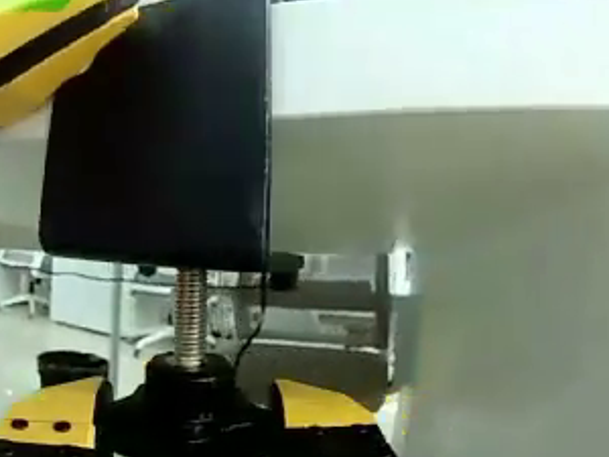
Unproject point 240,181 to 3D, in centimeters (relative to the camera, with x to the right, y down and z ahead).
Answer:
(-1.0, -0.7, 6.7)

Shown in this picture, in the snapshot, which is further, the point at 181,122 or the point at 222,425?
the point at 222,425

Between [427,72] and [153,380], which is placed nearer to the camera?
[427,72]

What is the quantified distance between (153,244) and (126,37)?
1.62 inches

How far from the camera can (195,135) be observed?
0.226ft

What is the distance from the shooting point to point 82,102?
0.241 feet

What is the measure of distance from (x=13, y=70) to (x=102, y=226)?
3.5cm

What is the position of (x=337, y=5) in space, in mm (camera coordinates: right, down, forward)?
(8, -40, 70)

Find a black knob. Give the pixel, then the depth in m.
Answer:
(193, 425), 0.088 m

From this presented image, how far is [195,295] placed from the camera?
0.091 metres

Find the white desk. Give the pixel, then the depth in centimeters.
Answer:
[498, 55], 6.6 centimeters

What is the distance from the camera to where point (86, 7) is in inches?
2.35

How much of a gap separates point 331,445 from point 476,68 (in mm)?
75

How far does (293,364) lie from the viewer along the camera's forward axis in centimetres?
102.6

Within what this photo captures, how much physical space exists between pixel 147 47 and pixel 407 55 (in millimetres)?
48

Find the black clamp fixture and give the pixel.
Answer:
[155,135]

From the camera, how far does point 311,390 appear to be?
0.324 ft

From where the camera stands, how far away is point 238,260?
0.067 metres

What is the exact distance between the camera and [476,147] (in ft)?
0.289

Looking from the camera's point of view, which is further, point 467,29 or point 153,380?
point 153,380
